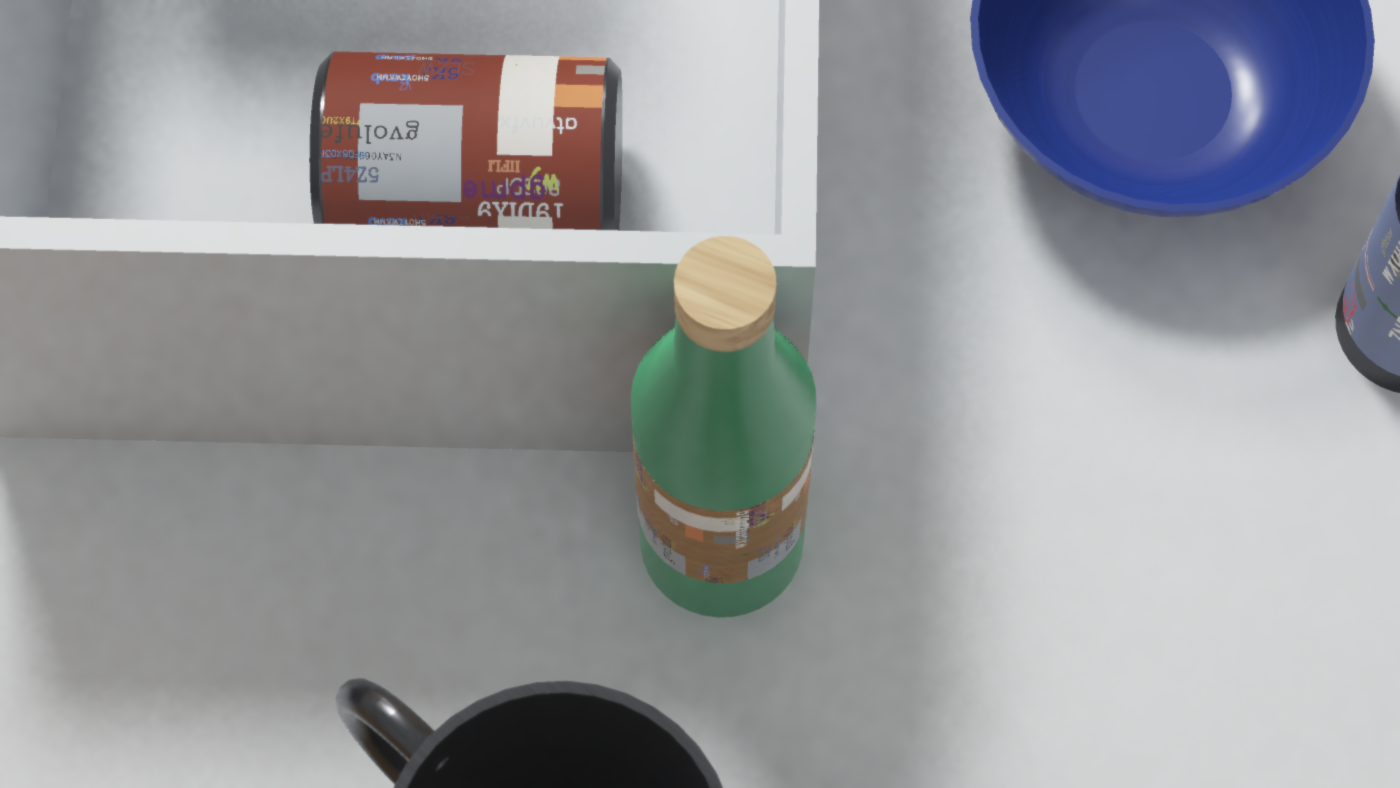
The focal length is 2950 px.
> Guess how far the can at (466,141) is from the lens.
~1.057 meters.
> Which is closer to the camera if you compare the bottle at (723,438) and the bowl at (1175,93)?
The bottle.
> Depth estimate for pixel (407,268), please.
~0.944 meters.
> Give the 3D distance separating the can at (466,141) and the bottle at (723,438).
~0.193 meters.
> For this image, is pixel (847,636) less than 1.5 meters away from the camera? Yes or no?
Yes.
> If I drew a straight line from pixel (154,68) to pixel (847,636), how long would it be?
~0.351 meters.
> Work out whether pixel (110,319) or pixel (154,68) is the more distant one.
Pixel (154,68).
